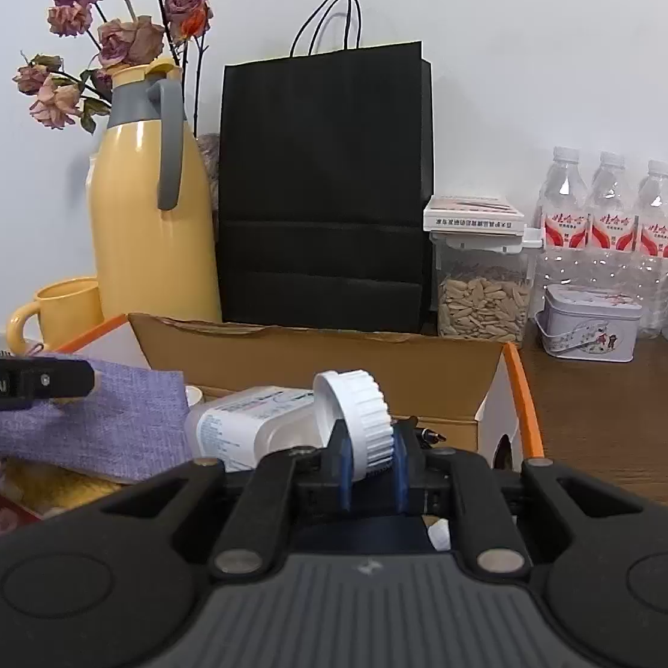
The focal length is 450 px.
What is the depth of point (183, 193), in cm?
39.3
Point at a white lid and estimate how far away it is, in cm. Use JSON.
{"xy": [348, 396], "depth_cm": 13.6}
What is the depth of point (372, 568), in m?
0.054
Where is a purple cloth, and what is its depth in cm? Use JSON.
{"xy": [125, 432], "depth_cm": 21.3}
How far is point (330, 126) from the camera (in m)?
0.450
